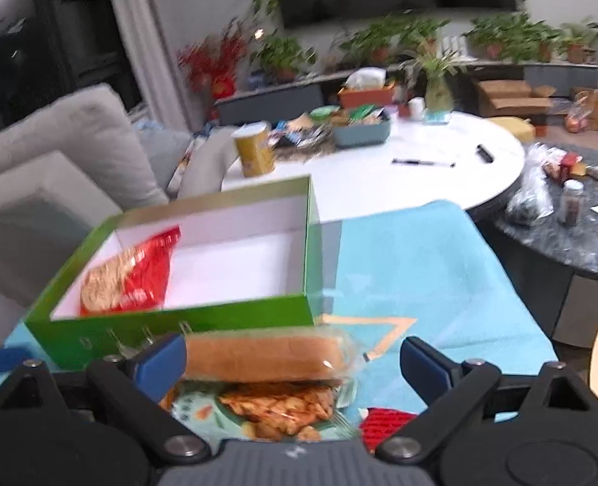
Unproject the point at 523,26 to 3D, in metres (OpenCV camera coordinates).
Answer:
(1.460, -1.413, 1.773)

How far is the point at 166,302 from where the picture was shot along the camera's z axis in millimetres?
367

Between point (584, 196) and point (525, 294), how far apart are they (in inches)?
11.07

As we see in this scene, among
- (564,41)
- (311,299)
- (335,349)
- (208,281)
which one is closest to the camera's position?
(335,349)

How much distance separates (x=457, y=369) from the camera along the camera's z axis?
91 mm

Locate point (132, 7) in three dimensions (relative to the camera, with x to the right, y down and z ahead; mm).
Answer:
(-997, -1432, 1741)

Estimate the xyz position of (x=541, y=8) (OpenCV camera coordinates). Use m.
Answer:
(1.639, -1.584, 1.713)

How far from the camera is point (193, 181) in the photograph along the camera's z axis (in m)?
0.799

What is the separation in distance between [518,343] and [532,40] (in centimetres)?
243.9

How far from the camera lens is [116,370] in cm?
7.9

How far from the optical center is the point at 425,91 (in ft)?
3.360

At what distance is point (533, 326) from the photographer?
23.7cm

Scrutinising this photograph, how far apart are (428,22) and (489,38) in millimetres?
406

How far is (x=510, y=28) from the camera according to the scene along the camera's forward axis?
1800 mm

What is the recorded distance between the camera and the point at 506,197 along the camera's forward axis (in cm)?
61.8

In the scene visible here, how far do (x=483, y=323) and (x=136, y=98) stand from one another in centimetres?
239.7

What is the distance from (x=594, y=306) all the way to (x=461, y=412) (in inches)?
26.55

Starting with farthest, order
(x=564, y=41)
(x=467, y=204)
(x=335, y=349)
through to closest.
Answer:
(x=564, y=41) > (x=467, y=204) > (x=335, y=349)

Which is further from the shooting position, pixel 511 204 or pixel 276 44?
pixel 276 44

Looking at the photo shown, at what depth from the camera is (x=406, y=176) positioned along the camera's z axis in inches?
28.32

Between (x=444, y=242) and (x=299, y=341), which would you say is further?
(x=444, y=242)

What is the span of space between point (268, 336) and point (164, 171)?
0.661m

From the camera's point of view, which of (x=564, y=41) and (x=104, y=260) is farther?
(x=564, y=41)
